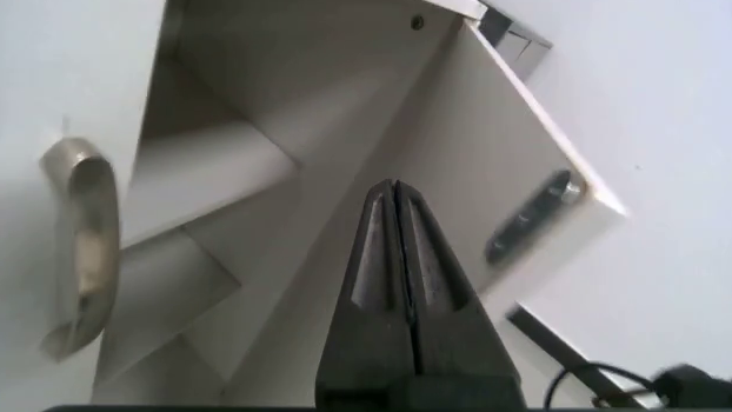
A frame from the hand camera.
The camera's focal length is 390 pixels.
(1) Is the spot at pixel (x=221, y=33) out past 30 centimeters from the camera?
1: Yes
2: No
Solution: 1
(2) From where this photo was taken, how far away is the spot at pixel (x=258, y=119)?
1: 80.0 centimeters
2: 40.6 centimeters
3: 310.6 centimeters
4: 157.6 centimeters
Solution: 2
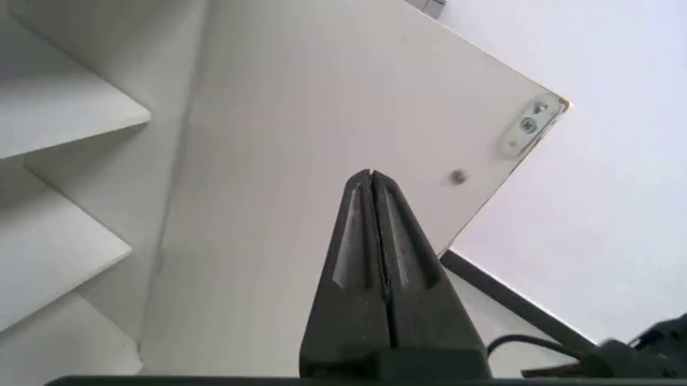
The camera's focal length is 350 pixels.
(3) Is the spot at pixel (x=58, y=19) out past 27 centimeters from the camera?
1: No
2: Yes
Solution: 2
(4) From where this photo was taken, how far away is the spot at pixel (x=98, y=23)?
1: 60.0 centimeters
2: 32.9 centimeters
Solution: 2
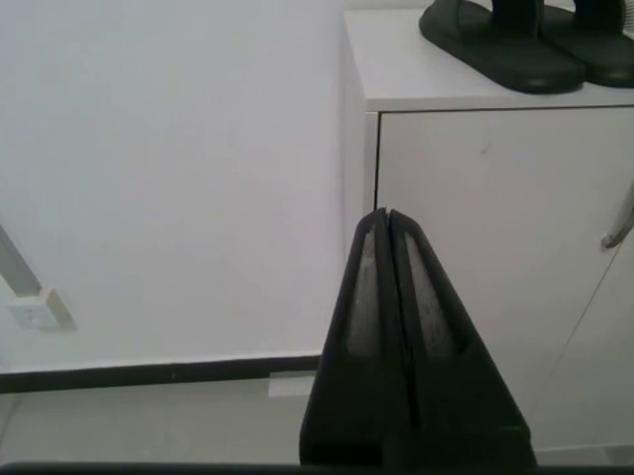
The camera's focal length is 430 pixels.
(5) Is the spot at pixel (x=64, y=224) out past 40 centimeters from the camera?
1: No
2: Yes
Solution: 2
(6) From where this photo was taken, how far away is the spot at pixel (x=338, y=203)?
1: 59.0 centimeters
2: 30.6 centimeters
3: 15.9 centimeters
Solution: 1
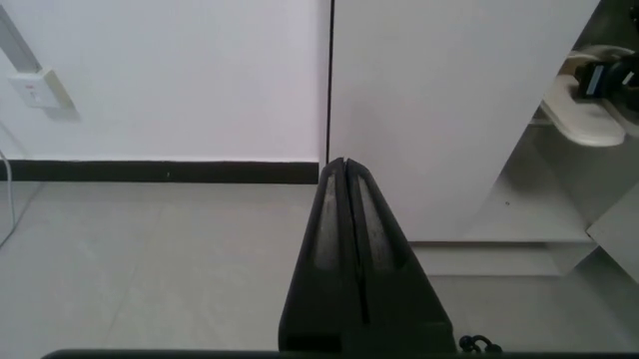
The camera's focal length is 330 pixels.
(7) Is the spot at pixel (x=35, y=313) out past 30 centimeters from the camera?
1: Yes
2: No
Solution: 1
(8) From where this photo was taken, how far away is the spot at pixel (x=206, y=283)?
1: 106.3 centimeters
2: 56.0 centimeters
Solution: 2
